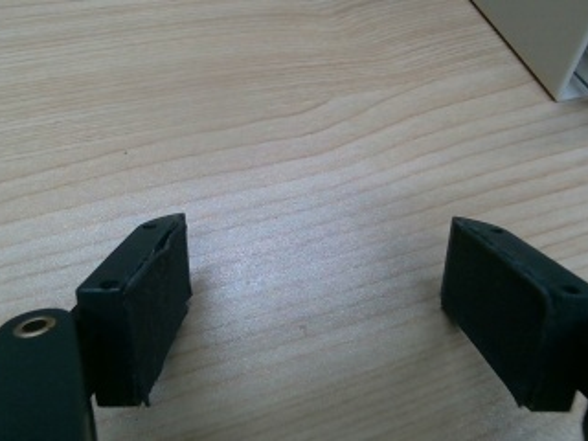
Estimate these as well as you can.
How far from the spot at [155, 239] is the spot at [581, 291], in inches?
about 2.9 inches
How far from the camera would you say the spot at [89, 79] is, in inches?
about 5.6 inches
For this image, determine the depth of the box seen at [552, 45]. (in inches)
about 5.5 inches
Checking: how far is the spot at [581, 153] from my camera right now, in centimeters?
about 13.6 centimeters
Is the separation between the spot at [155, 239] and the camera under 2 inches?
no
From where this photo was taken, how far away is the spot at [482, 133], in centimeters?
about 13.8 centimeters
